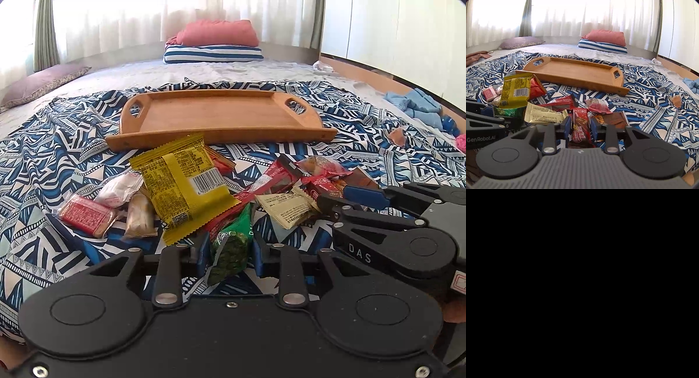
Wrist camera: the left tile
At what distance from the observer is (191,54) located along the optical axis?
1.165 meters

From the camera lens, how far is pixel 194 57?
1.172 m

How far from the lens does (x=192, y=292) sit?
141 mm

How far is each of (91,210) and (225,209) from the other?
137mm

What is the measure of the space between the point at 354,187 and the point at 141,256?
0.189 metres

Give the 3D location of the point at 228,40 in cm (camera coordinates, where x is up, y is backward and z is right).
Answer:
(94.0, -121.4, -2.2)

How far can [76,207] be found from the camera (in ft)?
0.601

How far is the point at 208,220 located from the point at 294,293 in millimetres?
126

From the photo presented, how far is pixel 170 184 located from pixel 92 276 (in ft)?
0.398

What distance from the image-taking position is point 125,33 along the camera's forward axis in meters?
1.241

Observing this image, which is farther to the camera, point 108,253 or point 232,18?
point 232,18

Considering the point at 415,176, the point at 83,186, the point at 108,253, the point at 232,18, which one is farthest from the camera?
the point at 232,18

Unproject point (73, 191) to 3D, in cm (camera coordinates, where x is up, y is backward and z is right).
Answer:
(-0.9, -20.2, -18.2)

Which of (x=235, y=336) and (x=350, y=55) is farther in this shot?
(x=350, y=55)

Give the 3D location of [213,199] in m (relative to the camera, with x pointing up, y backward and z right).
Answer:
(-0.014, -0.184, -0.016)

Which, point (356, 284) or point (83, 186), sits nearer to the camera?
point (356, 284)

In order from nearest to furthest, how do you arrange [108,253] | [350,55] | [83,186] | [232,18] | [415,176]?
[108,253]
[83,186]
[415,176]
[350,55]
[232,18]

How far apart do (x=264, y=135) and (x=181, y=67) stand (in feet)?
3.059

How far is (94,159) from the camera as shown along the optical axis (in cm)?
27.6

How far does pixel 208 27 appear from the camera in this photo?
1173 mm

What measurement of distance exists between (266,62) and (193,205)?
1.429 meters

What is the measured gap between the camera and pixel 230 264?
130 millimetres

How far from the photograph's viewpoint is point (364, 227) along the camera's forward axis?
4.53 inches
